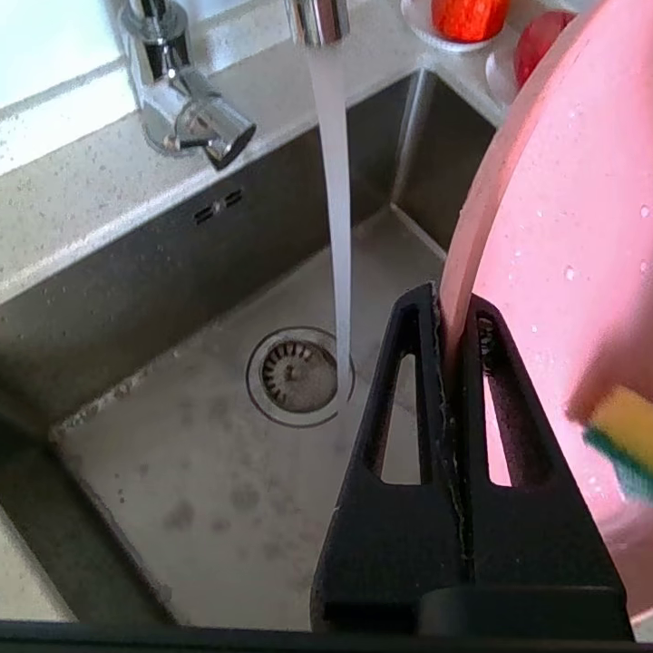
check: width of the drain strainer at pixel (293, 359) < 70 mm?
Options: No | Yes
No
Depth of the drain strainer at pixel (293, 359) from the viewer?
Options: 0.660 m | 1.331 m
0.660 m
